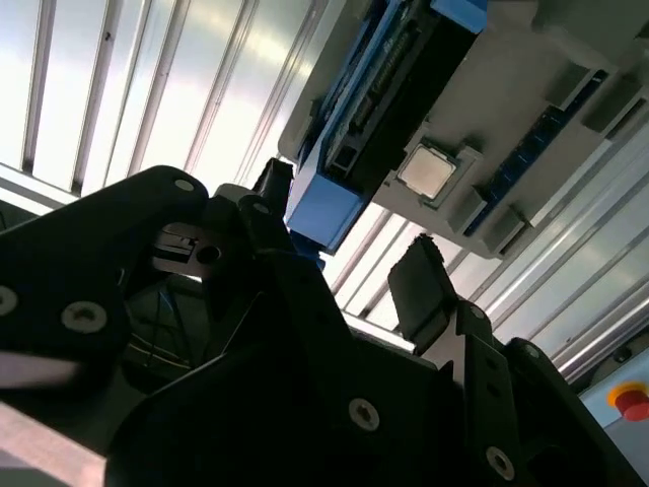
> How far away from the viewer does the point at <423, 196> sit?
30.7 centimetres.
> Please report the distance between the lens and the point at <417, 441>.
7.1 centimetres.
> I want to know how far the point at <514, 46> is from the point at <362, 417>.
27.6 centimetres.
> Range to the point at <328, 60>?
27.1 centimetres.
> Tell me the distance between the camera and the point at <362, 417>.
6.4 centimetres.
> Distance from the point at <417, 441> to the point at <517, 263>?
32.8 centimetres.
